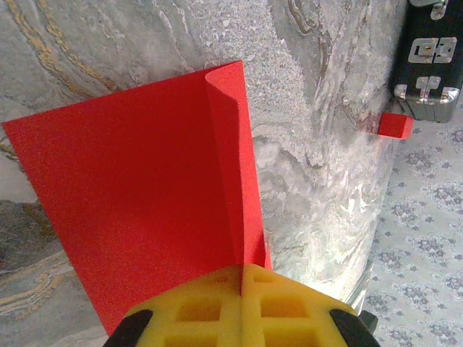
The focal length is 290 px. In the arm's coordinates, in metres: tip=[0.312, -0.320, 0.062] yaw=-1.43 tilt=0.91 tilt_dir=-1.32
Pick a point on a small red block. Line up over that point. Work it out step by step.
Small red block: pixel (394, 123)
Spot straight below the gripper: (164, 239)
Offset right in the image ≈ 0.348 m
Offset up in the image ≈ -0.003 m
Image right, in the arm's axes = (cos(yaw), sin(yaw)) = (cos(-1.43), sin(-1.43)) = (0.140, -0.990)
Image up, in the arm's axes = (-sin(yaw), cos(yaw)) = (0.990, 0.140)
Move = offset right × image right + offset up × image up = 0.348 × (0.140, -0.990) + (-0.003) × (0.990, 0.140) = (0.046, -0.345) m
New position = tip + move = (0.312, -0.320) + (0.046, -0.345) = (0.358, -0.665) m
Length of the move = √(0.046² + (-0.345)²) = 0.348 m
Lined up before moving (within 0.02 m)? 0.348 ≥ 0.02, so no
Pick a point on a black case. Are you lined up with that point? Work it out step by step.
Black case: pixel (435, 50)
Spot straight below the gripper: (164, 239)
Offset right in the image ≈ 0.346 m
Offset up in the image ≈ 0.082 m
Image right, in the arm's axes = (cos(yaw), sin(yaw)) = (cos(-1.43), sin(-1.43)) = (0.140, -0.990)
Image up, in the arm's axes = (-sin(yaw), cos(yaw)) = (0.990, 0.140)
Move = offset right × image right + offset up × image up = 0.346 × (0.140, -0.990) + 0.082 × (0.990, 0.140) = (0.130, -0.331) m
New position = tip + move = (0.312, -0.320) + (0.130, -0.331) = (0.442, -0.651) m
Length of the move = √(0.130² + (-0.331)²) = 0.356 m
Lined up (within 0.02 m)? 0.356 ≥ 0.02, so no
